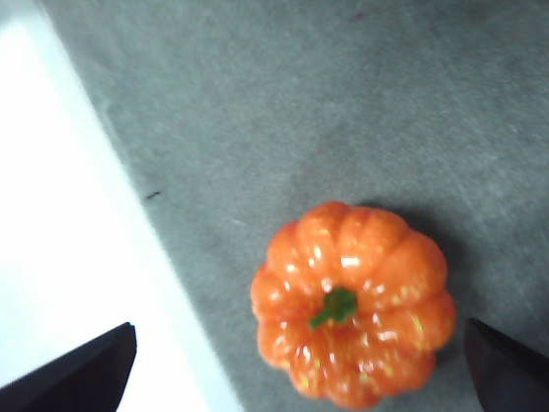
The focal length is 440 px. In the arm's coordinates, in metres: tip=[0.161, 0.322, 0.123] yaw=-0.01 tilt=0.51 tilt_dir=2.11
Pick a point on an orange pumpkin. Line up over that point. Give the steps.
Orange pumpkin: at (353, 308)
Going straight down, the gripper lands at: (332, 315)
Offset right in the picture ≈ 0.008 m
Offset up in the picture ≈ 0.003 m
Picture right, in the arm's axes = (cos(yaw), sin(yaw)) = (cos(-0.01), sin(-0.01)) = (1.000, -0.010)
Picture up, in the arm's axes = (-sin(yaw), cos(yaw)) = (0.010, 1.000)
Move = offset right * picture right + offset up * picture up = 0.008 * (1.000, -0.010) + 0.003 * (0.010, 1.000) = (0.008, 0.003) m
New position = tip + move = (0.161, 0.322) + (0.008, 0.003) = (0.169, 0.325) m
Distance to move = sqrt(0.008^2 + 0.003^2) = 0.009 m
Lined up already (within 0.02 m)? 0.009 < 0.02, so yes
